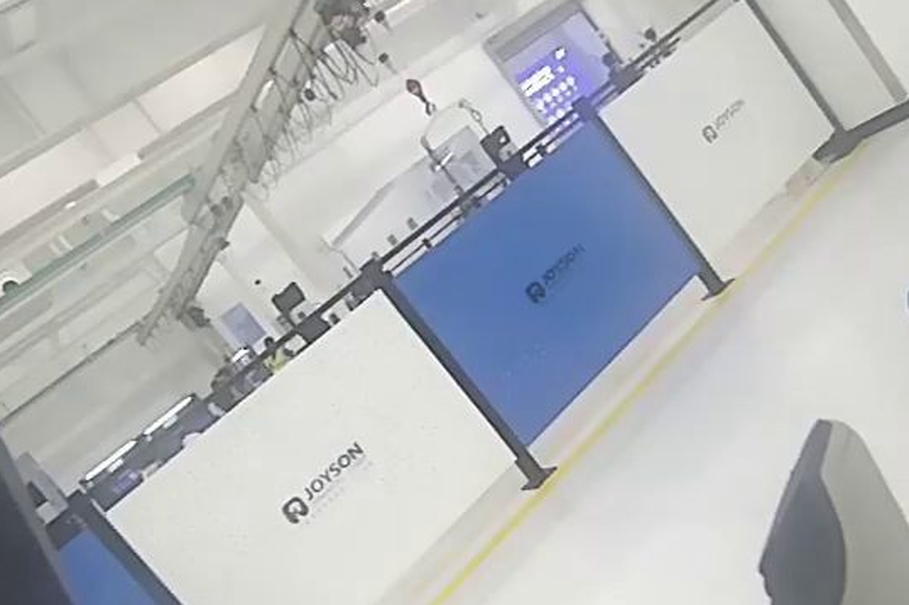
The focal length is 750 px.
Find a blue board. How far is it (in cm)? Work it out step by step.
Position in the image: (568, 262)
Edges: (493, 201), (618, 351)
Apparent span = √((618 - 493)² + (351 - 201)²) = 195 px
Physical span ≈ 77.8 cm
Distance from the camera = focal length × physical span / apparent span = 750 × 77.8 / 195 = 299.2 cm
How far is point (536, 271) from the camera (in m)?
2.961
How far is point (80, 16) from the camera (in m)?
3.922
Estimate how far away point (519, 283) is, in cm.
293.9
